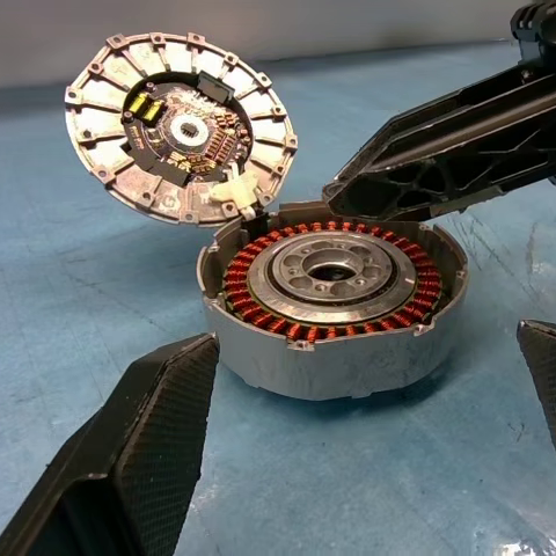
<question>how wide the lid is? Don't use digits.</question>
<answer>Eighty-five millimetres.</answer>
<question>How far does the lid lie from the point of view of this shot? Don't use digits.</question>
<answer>One hundred eighty-seven millimetres.</answer>
